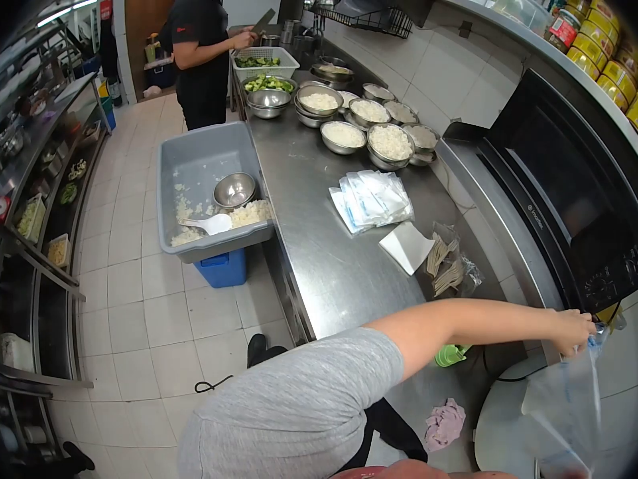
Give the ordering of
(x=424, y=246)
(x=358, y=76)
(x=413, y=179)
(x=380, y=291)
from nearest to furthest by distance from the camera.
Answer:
1. (x=380, y=291)
2. (x=424, y=246)
3. (x=413, y=179)
4. (x=358, y=76)

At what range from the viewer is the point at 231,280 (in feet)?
4.007

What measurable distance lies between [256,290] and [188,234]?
59.3 centimetres

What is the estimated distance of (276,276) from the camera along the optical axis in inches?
48.54

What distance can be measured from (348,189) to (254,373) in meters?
0.621

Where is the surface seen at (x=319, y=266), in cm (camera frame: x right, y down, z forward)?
(0.0, 6.6, 60.6)

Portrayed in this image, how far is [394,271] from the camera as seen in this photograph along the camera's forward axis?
64.2 cm

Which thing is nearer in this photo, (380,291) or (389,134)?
(380,291)

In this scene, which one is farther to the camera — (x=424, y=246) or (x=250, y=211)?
(x=250, y=211)

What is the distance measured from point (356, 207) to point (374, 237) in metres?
0.102

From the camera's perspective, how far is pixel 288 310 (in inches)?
46.60

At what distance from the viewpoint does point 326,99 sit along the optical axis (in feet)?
2.706

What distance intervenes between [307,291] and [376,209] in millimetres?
301

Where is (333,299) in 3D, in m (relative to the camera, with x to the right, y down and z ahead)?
(0.035, 0.142, 0.570)

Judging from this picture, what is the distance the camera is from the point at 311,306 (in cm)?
55.0

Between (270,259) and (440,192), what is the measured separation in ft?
2.983

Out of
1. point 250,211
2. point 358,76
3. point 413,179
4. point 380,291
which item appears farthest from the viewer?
point 358,76

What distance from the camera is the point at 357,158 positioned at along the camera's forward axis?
0.874 metres

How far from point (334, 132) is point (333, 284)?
532mm

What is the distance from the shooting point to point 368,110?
83.6 centimetres

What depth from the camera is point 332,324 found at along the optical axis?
0.537m

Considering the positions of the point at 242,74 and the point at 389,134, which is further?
the point at 242,74

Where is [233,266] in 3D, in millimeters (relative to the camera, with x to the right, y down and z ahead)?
(-402, 126, 1097)
